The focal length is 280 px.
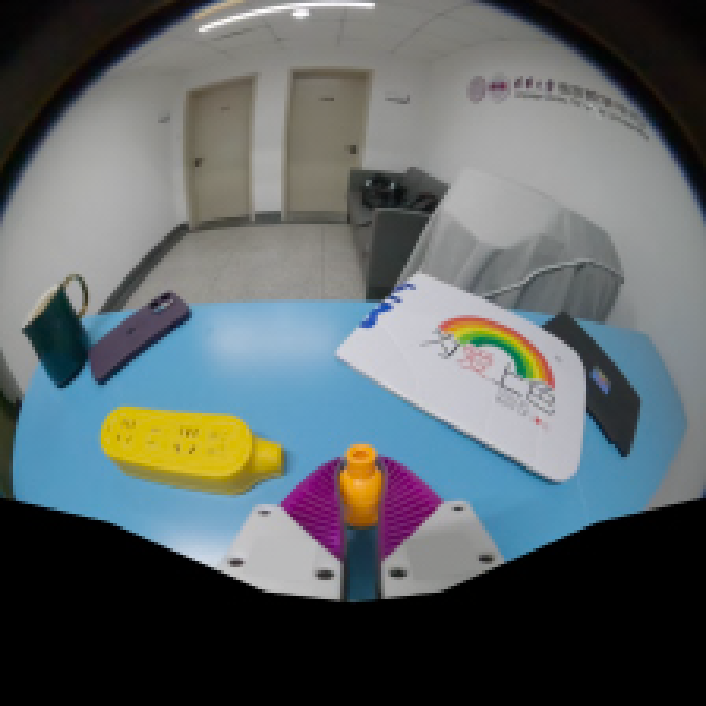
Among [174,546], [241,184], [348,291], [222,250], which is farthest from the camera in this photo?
[241,184]

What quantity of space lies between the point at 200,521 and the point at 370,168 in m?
3.458

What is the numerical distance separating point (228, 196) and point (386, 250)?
258.6 centimetres

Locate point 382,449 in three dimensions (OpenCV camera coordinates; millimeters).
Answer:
(24, 80, 217)

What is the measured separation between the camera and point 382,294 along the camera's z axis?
1.729 metres

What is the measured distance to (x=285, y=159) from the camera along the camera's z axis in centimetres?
252.0

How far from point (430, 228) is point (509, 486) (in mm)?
1063

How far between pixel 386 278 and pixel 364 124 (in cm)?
225.8

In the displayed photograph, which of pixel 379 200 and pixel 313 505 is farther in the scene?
pixel 379 200

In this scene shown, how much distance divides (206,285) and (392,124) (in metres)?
2.678

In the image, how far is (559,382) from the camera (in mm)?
261

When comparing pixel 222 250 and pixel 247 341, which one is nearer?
pixel 247 341

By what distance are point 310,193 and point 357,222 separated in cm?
134.1

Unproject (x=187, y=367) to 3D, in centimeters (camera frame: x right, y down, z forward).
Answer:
(-17.6, 1.6, 25.5)

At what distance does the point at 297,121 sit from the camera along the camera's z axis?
225.1cm

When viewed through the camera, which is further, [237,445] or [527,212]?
[527,212]

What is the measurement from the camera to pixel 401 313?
33.9 centimetres

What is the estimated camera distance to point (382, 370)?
0.892 feet

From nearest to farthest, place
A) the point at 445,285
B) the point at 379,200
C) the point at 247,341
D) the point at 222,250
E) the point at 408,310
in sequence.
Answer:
the point at 247,341 < the point at 408,310 < the point at 445,285 < the point at 379,200 < the point at 222,250

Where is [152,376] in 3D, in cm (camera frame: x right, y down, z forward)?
(-21.8, 2.6, 24.0)

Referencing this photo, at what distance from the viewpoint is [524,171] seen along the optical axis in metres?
1.111

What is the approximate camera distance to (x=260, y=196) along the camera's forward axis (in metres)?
2.805

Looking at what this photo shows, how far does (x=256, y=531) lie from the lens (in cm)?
7.8
